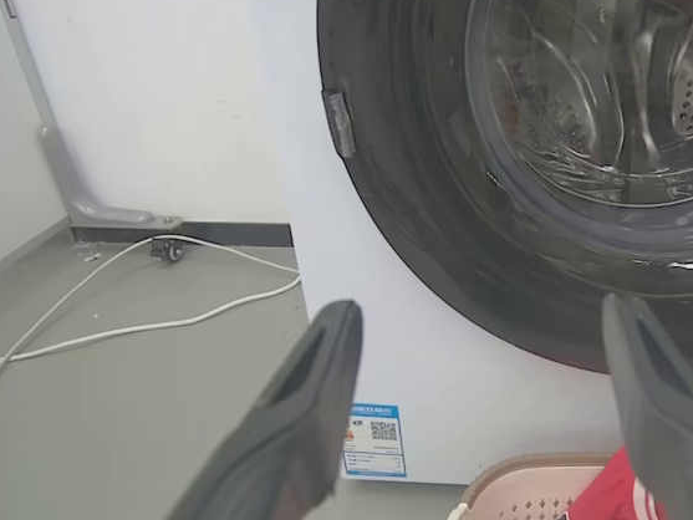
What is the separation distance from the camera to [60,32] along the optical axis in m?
1.206

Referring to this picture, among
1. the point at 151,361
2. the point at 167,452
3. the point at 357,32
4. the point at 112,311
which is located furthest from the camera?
the point at 112,311

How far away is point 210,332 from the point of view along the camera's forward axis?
107.9cm

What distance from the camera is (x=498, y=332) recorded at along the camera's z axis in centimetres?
49.6

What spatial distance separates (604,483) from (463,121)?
33.6cm

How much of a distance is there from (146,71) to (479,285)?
2.991 ft

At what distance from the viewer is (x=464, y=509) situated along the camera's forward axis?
490mm

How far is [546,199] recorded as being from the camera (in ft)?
1.594

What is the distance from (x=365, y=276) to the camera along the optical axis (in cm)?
55.4

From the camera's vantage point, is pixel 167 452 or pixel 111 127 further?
pixel 111 127

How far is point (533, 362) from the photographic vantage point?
1.793 feet

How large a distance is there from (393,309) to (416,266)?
0.082 metres

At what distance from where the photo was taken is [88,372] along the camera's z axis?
1.034 metres

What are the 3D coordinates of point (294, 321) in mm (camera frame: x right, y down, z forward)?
(-83, 103, 1066)

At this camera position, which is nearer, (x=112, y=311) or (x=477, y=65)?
(x=477, y=65)

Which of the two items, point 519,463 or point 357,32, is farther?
point 519,463

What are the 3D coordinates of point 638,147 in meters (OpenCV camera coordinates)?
(0.235, -0.094, 0.465)

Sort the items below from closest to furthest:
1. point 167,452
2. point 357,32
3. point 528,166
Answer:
point 357,32, point 528,166, point 167,452

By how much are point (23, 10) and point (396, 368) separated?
0.997 meters

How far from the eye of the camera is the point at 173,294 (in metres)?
1.206

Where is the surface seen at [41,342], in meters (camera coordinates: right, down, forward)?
(-0.480, 0.135, 1.130)

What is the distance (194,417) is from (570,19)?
0.711 m

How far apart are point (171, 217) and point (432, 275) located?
0.948m
